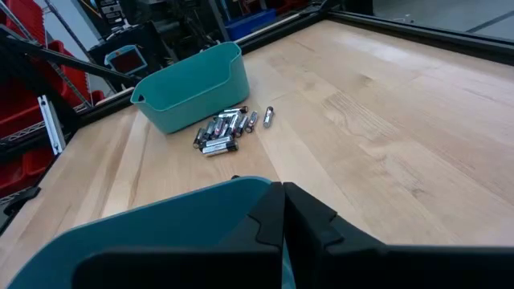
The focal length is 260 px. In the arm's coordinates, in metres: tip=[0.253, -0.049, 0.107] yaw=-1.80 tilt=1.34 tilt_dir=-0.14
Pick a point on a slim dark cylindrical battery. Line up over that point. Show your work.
Slim dark cylindrical battery: pixel (202, 129)
Where the gripper would land: below the image
Error right in the image: about -0.144 m
Error up in the image: about 0.282 m
Image right, in the arm's axes = (cos(yaw), sin(yaw)) = (cos(-1.80), sin(-1.80)) = (-0.227, -0.974)
Image up, in the arm's axes = (-sin(yaw), cos(yaw)) = (0.974, -0.227)
Move = error right * image right + error up * image up = -0.144 * (-0.227, -0.974) + 0.282 * (0.974, -0.227) = (0.307, 0.076) m
New position = tip + move = (0.253, -0.049) + (0.307, 0.076) = (0.560, 0.027) m
Distance to move = sqrt(0.307^2 + 0.076^2) = 0.316 m
Already lined up (within 0.02 m)? 0.316 >= 0.02, so no
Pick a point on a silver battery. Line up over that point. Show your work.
Silver battery: pixel (268, 116)
Where the gripper would land: below the image
Error right in the image: about -0.033 m
Error up in the image: about 0.261 m
Image right, in the arm's axes = (cos(yaw), sin(yaw)) = (cos(-1.80), sin(-1.80)) = (-0.227, -0.974)
Image up, in the arm's axes = (-sin(yaw), cos(yaw)) = (0.974, -0.227)
Move = error right * image right + error up * image up = -0.033 * (-0.227, -0.974) + 0.261 * (0.974, -0.227) = (0.262, -0.027) m
New position = tip + move = (0.253, -0.049) + (0.262, -0.027) = (0.515, -0.076) m
Distance to move = sqrt(0.262^2 + (-0.027)^2) = 0.263 m
Already lined up (within 0.02 m)? 0.263 >= 0.02, so no
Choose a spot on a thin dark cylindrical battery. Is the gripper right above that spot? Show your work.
Thin dark cylindrical battery: pixel (229, 147)
Where the gripper would land: below the image
Error right in the image: about -0.091 m
Error up in the image: about 0.211 m
Image right, in the arm's axes = (cos(yaw), sin(yaw)) = (cos(-1.80), sin(-1.80)) = (-0.227, -0.974)
Image up, in the arm's axes = (-sin(yaw), cos(yaw)) = (0.974, -0.227)
Move = error right * image right + error up * image up = -0.091 * (-0.227, -0.974) + 0.211 * (0.974, -0.227) = (0.226, 0.041) m
New position = tip + move = (0.253, -0.049) + (0.226, 0.041) = (0.479, -0.008) m
Distance to move = sqrt(0.226^2 + 0.041^2) = 0.230 m
Lined up (within 0.02 m)? 0.230 >= 0.02, so no
